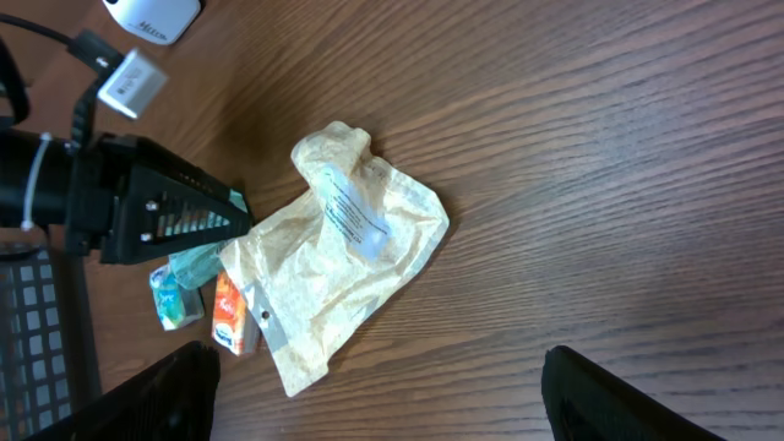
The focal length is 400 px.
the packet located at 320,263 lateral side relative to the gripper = left
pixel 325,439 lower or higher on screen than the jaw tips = lower
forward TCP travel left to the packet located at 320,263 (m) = 0.199
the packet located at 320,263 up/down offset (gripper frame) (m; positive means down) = 0.092
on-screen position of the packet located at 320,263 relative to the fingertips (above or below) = above
